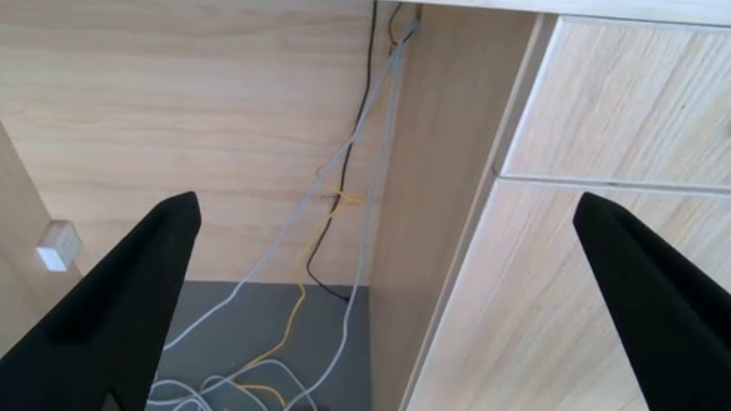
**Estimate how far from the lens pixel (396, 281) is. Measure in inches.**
It's roughly 32 in from the lens.

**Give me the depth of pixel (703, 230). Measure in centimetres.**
It's 44 cm away.

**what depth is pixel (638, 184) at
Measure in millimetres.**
400 mm.

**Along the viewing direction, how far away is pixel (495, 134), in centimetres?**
38 cm, roughly.

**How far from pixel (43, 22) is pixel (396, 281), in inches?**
My estimate is 28 in.

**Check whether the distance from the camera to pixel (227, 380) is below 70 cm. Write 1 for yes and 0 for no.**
0

